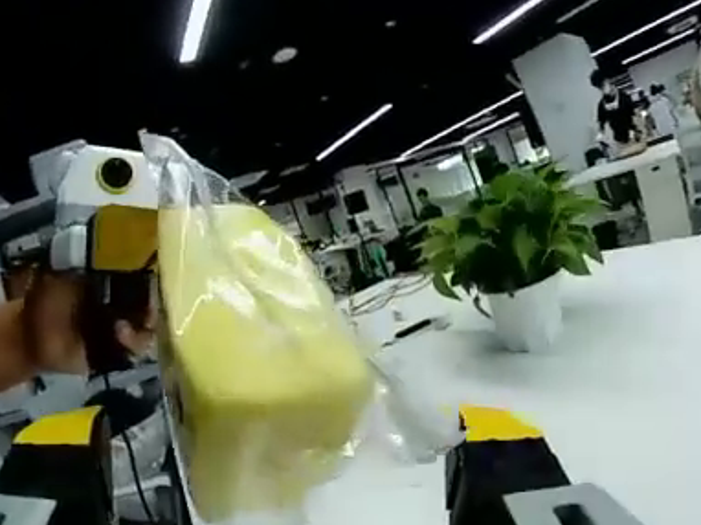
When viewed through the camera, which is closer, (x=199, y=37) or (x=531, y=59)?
(x=199, y=37)

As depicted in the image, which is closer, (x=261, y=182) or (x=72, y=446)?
(x=72, y=446)

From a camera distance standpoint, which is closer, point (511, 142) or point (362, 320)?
point (362, 320)

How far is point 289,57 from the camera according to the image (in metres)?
3.153

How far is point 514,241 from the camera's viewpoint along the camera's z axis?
55.3 cm

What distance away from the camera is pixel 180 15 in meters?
2.086

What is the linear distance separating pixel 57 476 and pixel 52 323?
20.2 cm

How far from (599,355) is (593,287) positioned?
322mm

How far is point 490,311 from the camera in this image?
0.684 metres

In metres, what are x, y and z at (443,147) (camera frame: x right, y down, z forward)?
(1.392, -1.634, 5.365)

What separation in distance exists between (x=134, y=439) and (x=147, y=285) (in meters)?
1.091

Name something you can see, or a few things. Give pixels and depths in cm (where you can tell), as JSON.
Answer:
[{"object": "yellow silicone block", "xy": [248, 360]}, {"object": "clear plastic bag", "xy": [395, 406]}, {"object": "white worktop", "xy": [643, 360]}, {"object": "potted plant", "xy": [512, 241], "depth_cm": 58.4}]

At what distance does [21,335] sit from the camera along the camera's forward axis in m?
0.213

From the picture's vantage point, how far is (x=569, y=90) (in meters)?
4.100

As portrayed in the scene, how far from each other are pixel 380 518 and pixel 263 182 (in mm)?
5272

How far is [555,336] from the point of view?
2.123 feet

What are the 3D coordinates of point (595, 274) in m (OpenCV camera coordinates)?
(0.642, 0.039, 0.859)

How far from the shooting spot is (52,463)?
0.200 ft
